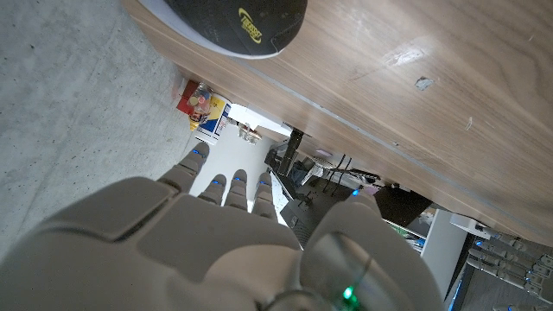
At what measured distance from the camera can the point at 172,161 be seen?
1295 mm

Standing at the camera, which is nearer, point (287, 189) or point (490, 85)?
point (490, 85)

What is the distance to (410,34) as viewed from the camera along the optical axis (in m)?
0.184

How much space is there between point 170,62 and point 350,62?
0.690 metres

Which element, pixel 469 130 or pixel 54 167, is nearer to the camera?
pixel 469 130

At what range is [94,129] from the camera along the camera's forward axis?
0.466m

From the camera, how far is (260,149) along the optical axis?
7.590 ft

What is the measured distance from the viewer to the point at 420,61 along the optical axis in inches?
8.18

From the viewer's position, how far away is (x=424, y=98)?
257 millimetres

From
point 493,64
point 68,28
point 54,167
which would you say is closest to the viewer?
point 493,64

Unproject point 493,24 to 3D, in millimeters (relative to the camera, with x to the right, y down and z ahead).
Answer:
(171, -97, 149)

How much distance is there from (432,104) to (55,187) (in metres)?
0.727

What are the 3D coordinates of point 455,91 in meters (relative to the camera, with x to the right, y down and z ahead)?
(0.214, -0.074, 0.224)

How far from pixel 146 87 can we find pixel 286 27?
0.632 m

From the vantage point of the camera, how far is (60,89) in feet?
1.133

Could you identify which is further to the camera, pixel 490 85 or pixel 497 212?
pixel 497 212

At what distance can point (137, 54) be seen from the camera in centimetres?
50.8

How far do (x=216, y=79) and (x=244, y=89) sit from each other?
103 mm

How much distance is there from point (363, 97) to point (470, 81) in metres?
0.131

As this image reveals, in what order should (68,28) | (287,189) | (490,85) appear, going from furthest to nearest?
(287,189), (68,28), (490,85)

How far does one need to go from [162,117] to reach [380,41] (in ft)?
2.907

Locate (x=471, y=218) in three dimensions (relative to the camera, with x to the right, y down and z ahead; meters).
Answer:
(0.864, 0.233, 0.833)

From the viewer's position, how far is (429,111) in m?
0.281
